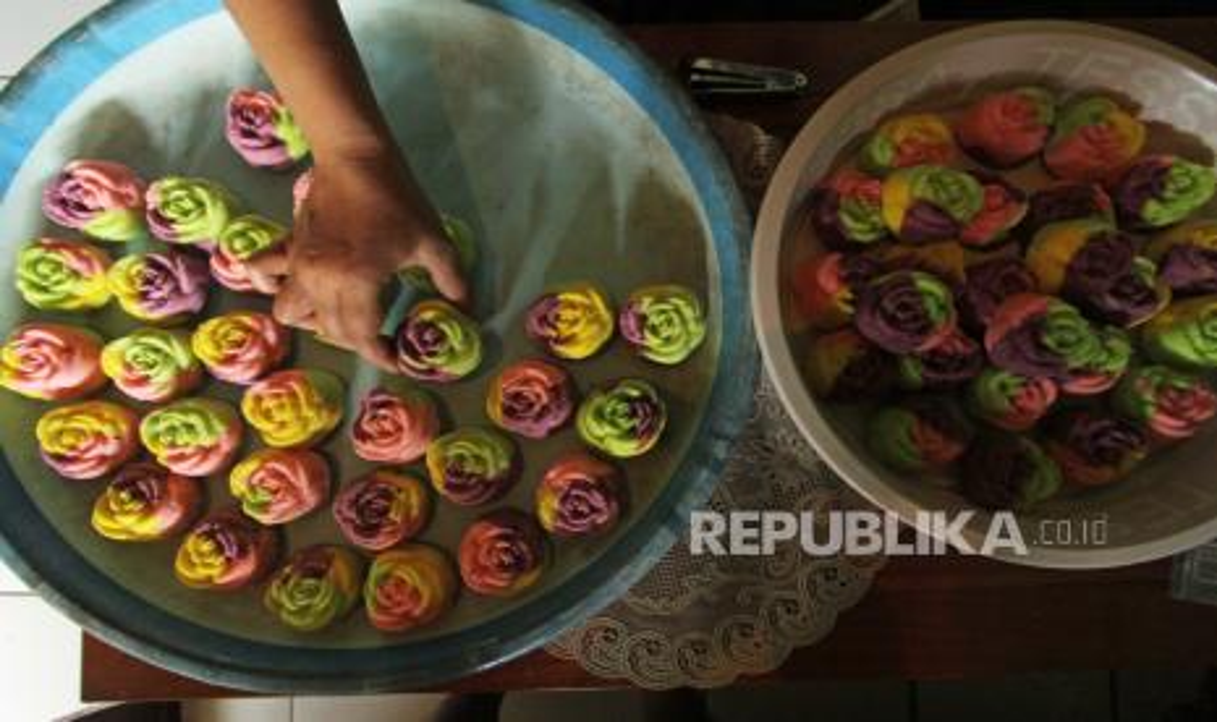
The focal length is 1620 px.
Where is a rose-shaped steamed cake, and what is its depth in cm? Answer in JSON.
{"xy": [1056, 343], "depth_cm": 89.6}
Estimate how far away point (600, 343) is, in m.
0.994
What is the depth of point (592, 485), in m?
0.959
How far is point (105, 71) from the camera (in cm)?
103.3
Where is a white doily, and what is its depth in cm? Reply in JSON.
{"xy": [731, 592], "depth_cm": 97.0}
